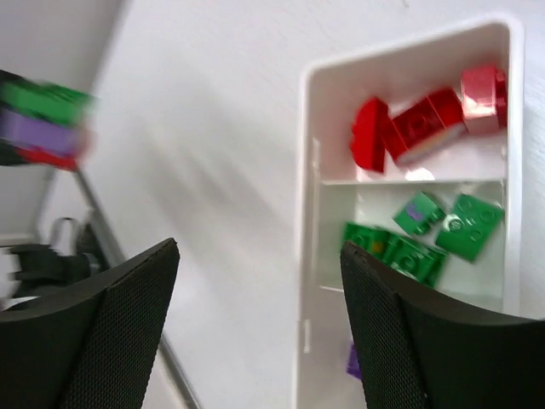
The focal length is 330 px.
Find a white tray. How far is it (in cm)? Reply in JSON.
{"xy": [481, 166], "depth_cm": 26.2}
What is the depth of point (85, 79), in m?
0.717
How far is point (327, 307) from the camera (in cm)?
28.7
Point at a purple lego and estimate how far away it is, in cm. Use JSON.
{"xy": [27, 132], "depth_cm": 19.0}
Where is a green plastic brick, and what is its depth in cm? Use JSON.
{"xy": [473, 219], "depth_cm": 24.4}
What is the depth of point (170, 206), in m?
0.519
